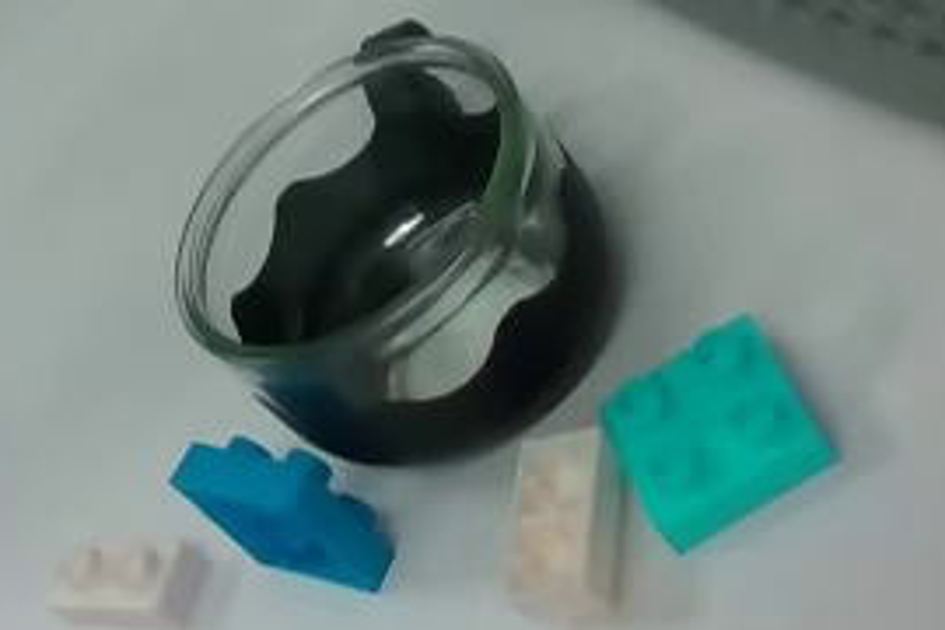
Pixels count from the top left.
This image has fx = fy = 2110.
**Getting the teal block at column 712, row 432 to the blue block at column 278, row 505 means moving it which way on screen, right or left?
(A) right
(B) left**
(B)

**Is the gripper opening of 0.02 meters too narrow to fit around the teal block at column 712, row 432?
(A) Yes
(B) No**
(A)

**is the blue block at column 278, row 505 left or right of the small white block at column 113, row 582 in this picture?
(A) right
(B) left**
(A)

**quick one: in the image, would the teal block at column 712, row 432 go down or up to get to the small white block at column 113, row 582?
(A) down
(B) up**
(A)

**Hey, quick question: would the blue block at column 278, row 505 be too wide for the gripper if the fingers open to 0.06 meters?
(A) No
(B) Yes**
(A)

